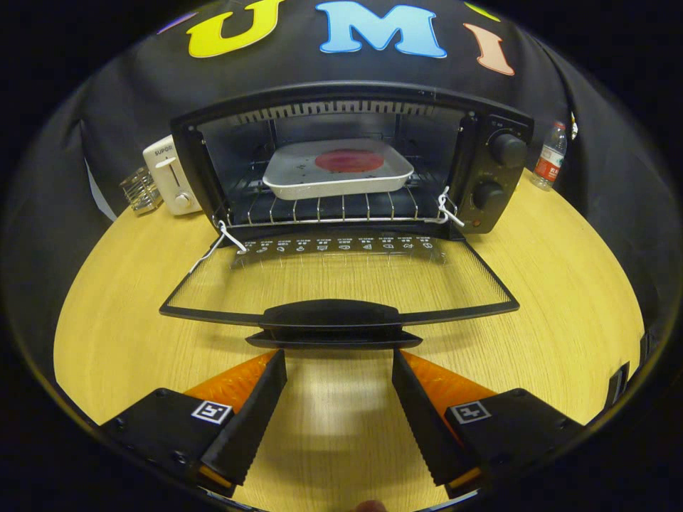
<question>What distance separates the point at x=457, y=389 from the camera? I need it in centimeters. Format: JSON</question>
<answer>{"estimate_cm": 8.5}</answer>
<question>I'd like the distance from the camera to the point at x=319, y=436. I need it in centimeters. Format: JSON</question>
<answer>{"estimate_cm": 12.3}</answer>
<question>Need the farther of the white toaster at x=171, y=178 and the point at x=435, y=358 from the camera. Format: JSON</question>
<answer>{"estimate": "white toaster at x=171, y=178"}</answer>
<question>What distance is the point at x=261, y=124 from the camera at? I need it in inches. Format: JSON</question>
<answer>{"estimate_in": 11.3}</answer>
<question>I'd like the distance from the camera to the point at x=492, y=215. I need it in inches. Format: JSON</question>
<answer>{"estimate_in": 8.4}</answer>
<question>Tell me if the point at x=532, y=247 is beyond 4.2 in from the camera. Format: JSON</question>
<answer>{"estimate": true}</answer>
